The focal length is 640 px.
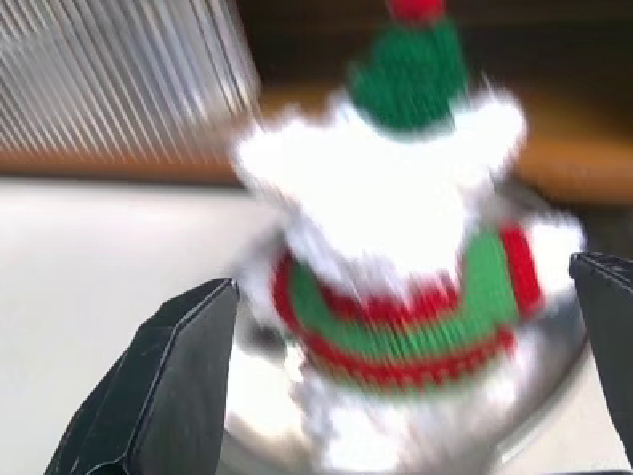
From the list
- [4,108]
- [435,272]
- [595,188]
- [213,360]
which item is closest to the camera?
[213,360]

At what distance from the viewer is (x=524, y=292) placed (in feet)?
0.590

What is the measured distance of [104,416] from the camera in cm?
7.2

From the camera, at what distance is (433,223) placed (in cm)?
17.5

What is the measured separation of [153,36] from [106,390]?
0.285 meters

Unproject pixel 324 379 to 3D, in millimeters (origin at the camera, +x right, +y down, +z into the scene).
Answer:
(3, 45, 195)

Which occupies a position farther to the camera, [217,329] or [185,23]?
[185,23]

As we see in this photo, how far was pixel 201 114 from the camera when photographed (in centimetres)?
34.7

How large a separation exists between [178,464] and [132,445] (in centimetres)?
1.1

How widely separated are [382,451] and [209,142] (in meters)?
0.216

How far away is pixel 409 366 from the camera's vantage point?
187 mm

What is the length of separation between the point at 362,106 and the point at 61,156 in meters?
0.259

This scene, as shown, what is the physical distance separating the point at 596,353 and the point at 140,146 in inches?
12.13

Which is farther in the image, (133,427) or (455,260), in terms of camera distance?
(455,260)

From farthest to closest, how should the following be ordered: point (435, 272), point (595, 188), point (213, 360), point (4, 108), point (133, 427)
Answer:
point (4, 108) → point (595, 188) → point (435, 272) → point (213, 360) → point (133, 427)

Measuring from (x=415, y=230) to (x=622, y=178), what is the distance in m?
0.129

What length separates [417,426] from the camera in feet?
0.590

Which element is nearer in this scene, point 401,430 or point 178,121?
point 401,430

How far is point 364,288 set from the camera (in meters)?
0.183

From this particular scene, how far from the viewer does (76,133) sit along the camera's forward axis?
38.2 centimetres

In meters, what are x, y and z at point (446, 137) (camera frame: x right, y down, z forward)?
(0.037, -0.028, 0.177)

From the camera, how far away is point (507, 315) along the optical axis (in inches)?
7.11

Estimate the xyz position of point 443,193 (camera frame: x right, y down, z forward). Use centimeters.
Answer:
(3.6, -1.2, 17.5)
